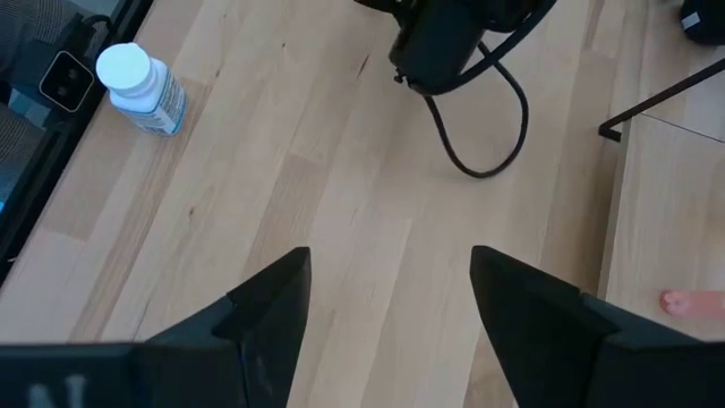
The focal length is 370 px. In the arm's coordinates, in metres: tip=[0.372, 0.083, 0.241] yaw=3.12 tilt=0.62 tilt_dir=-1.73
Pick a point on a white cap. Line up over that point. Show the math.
White cap: at (125, 69)
Going straight down, the gripper lands at: (345, 290)
Offset right in the image ≈ -0.181 m
Offset up in the image ≈ 0.164 m
Image right, in the arm's axes = (cos(yaw), sin(yaw)) = (cos(3.12), sin(3.12)) = (-1.000, 0.022)
Image up, in the arm's axes = (-sin(yaw), cos(yaw)) = (-0.022, -1.000)
Move = offset right * image right + offset up * image up = -0.181 * (-1.000, 0.022) + 0.164 * (-0.022, -1.000) = (0.177, -0.168) m
Goal = tip + move = (0.372, 0.083) + (0.177, -0.168) = (0.549, -0.085) m
Distance to move = sqrt(0.177^2 + (-0.168)^2) = 0.244 m
Lined up already (within 0.02 m)? 0.244 >= 0.02, so no
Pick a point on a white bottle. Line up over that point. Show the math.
White bottle: at (147, 92)
Going straight down, the gripper lands at: (345, 290)
Offset right in the image ≈ -0.168 m
Offset up in the image ≈ 0.154 m
Image right, in the arm's axes = (cos(yaw), sin(yaw)) = (cos(3.12), sin(3.12)) = (-1.000, 0.022)
Image up, in the arm's axes = (-sin(yaw), cos(yaw)) = (-0.022, -1.000)
Move = offset right * image right + offset up * image up = -0.168 * (-1.000, 0.022) + 0.154 * (-0.022, -1.000) = (0.165, -0.158) m
Goal = tip + move = (0.372, 0.083) + (0.165, -0.158) = (0.537, -0.075) m
Distance to move = sqrt(0.165^2 + (-0.158)^2) = 0.228 m
Lined up already (within 0.02 m)? 0.228 >= 0.02, so no
